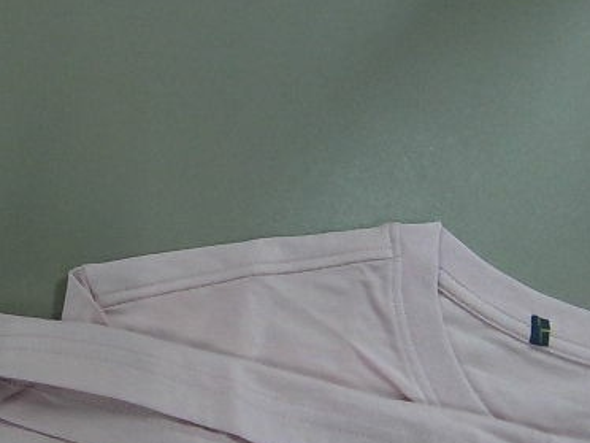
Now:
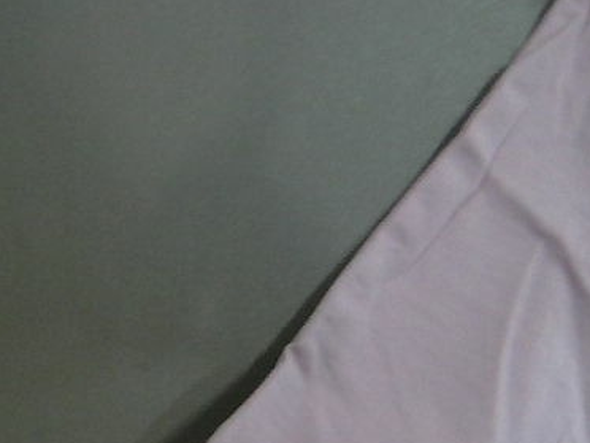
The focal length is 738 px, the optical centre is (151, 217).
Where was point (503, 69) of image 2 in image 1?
out of view
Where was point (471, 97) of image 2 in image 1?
out of view
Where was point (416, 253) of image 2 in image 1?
out of view
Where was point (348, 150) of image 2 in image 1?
out of view
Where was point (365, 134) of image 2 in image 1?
out of view
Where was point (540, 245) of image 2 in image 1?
out of view
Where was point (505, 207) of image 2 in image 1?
out of view
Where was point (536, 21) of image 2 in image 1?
out of view
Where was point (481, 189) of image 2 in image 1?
out of view
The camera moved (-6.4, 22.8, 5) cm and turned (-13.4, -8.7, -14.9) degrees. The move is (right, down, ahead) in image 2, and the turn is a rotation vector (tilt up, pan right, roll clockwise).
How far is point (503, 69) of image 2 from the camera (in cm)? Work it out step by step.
In image 1: out of view, so can't triangulate
Estimated depth ≈ 21.5 cm
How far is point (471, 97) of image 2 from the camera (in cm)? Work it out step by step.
In image 1: out of view, so can't triangulate
Estimated depth ≈ 21.4 cm
